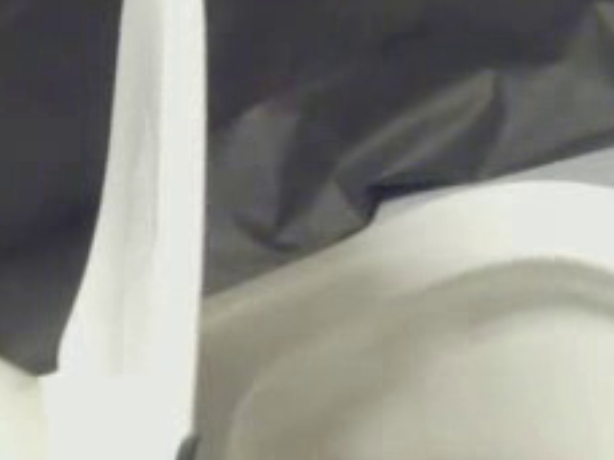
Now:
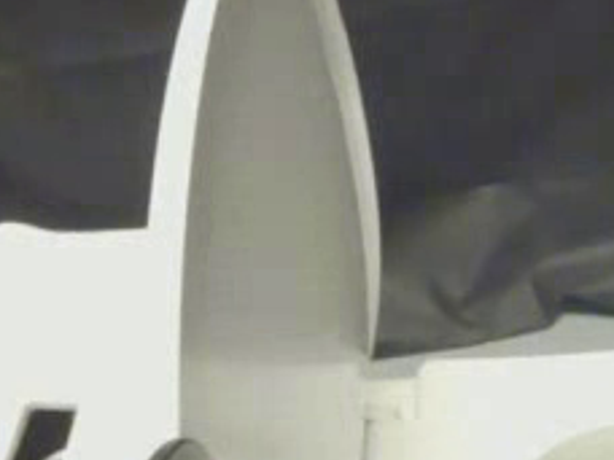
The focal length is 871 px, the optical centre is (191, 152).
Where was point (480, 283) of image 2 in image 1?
[285, 203]
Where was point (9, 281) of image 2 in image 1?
out of view
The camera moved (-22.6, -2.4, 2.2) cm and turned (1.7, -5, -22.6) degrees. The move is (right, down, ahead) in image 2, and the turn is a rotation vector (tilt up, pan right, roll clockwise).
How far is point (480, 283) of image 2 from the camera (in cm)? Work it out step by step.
In image 1: (285, 203)
Lens distortion: too large to triangulate
Estimated depth: about 126.7 cm
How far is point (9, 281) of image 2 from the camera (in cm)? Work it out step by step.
In image 1: out of view, so can't triangulate
Estimated depth: about 55.0 cm
